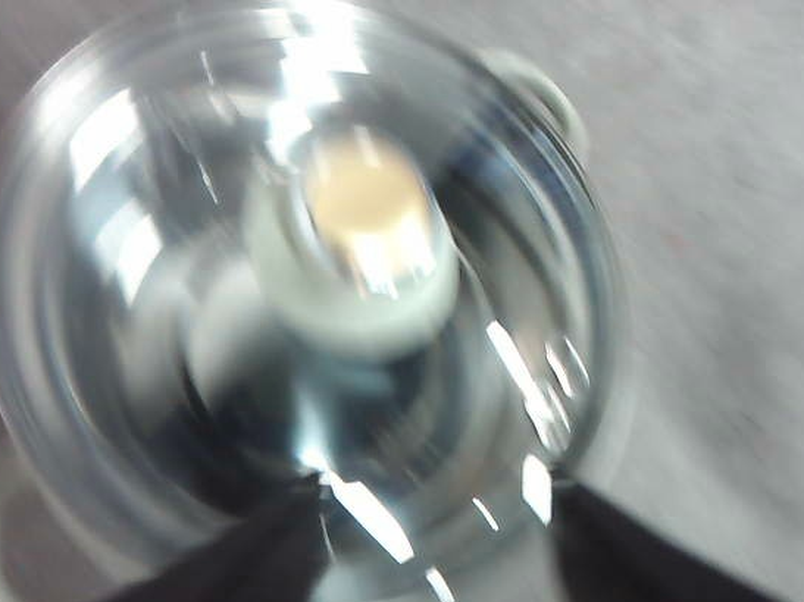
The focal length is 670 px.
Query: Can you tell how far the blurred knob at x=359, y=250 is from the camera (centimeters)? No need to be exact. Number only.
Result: 20
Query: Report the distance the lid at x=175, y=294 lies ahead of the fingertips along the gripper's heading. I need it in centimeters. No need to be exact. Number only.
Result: 18
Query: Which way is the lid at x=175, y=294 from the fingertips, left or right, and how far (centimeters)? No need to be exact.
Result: left by 11
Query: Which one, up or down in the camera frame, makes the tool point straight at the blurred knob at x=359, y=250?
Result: up
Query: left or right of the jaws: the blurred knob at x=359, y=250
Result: left
